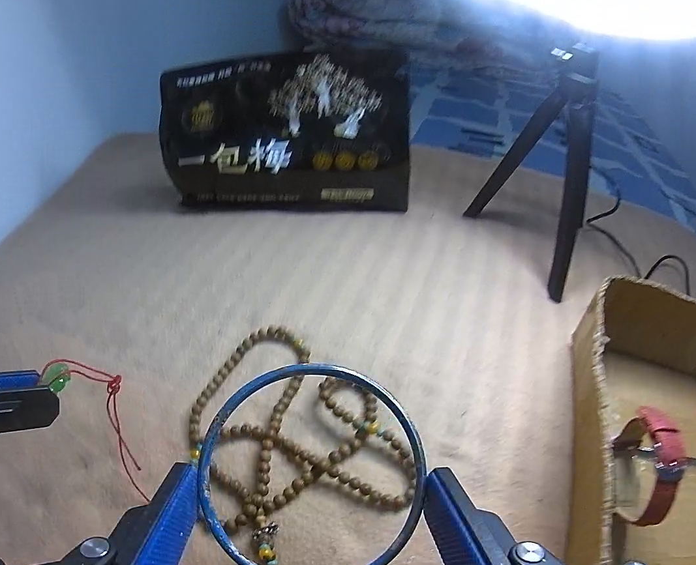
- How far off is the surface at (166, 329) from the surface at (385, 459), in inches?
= 7.3
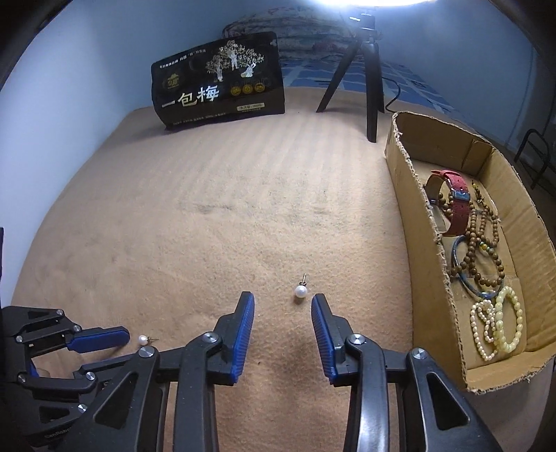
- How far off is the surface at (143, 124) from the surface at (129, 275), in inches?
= 17.3
